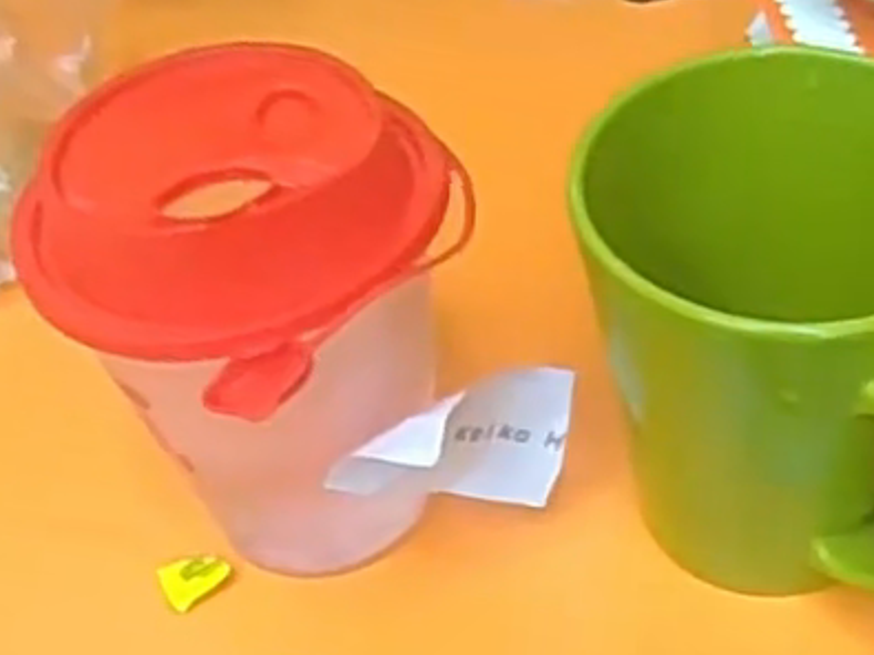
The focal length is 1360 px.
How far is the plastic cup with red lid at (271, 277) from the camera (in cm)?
30.5
